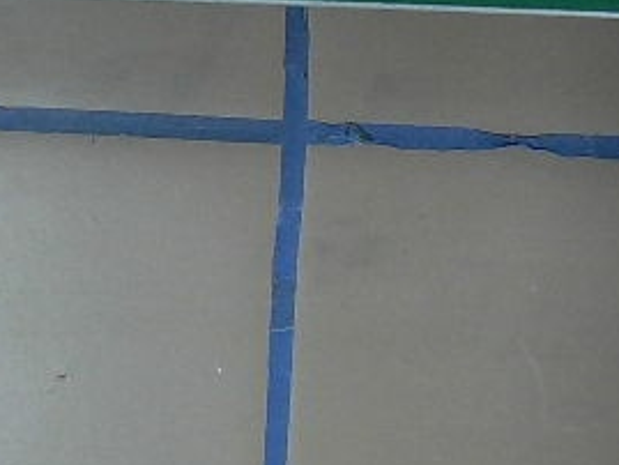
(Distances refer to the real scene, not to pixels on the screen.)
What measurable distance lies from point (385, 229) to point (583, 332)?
97 mm

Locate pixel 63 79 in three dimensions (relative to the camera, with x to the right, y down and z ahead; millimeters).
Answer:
(-100, -62, 433)

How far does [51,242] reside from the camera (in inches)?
17.51

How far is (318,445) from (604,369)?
0.13m

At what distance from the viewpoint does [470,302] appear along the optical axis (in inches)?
17.85

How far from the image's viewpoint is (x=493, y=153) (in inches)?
17.42

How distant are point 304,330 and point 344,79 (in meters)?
0.11

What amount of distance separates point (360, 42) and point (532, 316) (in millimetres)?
137

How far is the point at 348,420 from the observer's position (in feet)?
1.51

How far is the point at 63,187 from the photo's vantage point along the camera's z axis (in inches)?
17.35

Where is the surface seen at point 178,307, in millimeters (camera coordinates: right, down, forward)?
(-56, 32, 451)

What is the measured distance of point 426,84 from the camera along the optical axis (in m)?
0.44

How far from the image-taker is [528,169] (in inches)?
17.48

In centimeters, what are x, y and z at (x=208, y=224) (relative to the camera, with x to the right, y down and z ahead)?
(-4.2, -0.3, 44.5)

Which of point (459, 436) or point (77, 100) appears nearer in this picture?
point (77, 100)

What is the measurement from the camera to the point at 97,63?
1.418 ft

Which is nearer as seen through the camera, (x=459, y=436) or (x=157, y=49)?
(x=157, y=49)

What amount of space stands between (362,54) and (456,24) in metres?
0.04

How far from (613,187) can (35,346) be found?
0.830 ft

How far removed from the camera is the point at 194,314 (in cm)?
45.1
